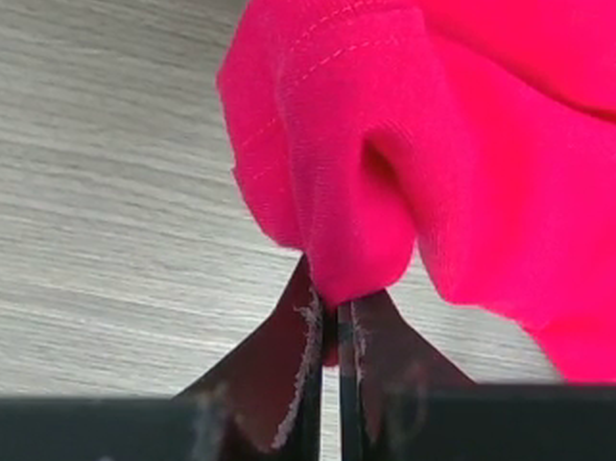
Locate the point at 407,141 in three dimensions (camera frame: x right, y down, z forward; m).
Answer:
(0.019, -0.017, 0.141)

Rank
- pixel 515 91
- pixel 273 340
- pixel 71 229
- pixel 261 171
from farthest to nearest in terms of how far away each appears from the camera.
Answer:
pixel 71 229
pixel 515 91
pixel 261 171
pixel 273 340

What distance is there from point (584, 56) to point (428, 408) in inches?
7.19

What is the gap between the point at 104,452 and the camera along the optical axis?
1.32 inches

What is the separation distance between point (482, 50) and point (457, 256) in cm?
6.1

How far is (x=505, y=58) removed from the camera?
198 millimetres

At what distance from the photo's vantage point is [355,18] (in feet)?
0.47

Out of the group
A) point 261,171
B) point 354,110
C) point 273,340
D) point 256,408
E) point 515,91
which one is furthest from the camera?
point 515,91

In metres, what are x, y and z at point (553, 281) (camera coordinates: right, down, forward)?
(0.070, 0.014, 0.212)

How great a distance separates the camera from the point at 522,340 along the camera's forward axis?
0.878ft

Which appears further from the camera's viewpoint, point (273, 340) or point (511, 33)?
point (511, 33)

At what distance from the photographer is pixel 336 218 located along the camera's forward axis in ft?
0.44

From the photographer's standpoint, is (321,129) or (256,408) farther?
(321,129)

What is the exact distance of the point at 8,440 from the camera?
0.111 ft

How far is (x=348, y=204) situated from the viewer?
0.13 meters

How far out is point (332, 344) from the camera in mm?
109

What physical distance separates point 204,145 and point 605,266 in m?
0.12

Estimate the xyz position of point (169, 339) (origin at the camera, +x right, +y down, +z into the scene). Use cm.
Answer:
(-4.5, 3.5, 25.5)

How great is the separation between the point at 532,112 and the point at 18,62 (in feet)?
0.48

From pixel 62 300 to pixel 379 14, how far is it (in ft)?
0.50

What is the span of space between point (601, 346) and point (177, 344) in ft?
0.45

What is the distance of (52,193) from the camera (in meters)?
0.23

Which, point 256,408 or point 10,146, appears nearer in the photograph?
point 256,408
